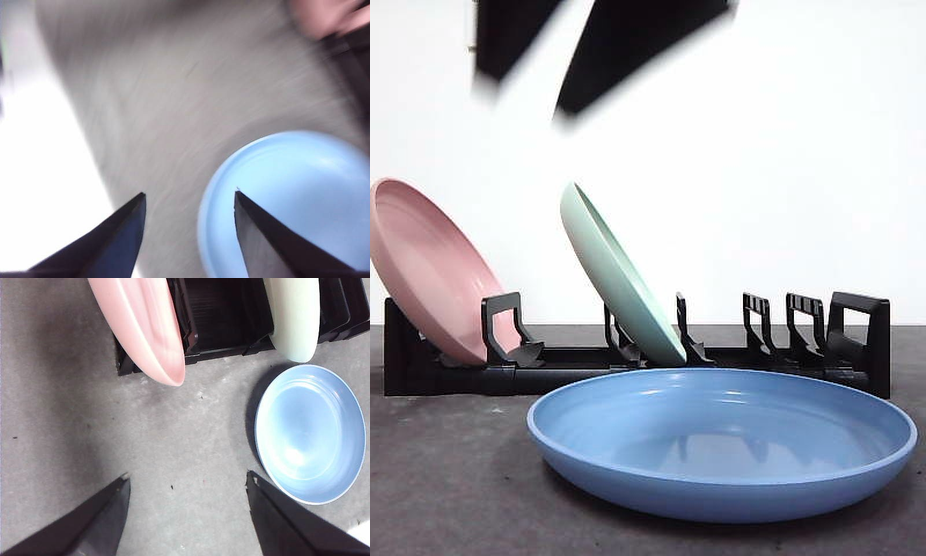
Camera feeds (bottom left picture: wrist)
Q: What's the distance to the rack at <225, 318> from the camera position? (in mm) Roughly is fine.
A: 372
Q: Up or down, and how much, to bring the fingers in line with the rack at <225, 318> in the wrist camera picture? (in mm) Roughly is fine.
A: up 71
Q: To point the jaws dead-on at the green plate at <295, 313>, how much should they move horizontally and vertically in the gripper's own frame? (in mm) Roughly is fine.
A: right 94, up 76
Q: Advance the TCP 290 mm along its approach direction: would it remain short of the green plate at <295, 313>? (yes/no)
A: no
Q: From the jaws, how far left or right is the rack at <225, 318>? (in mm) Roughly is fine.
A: right 50
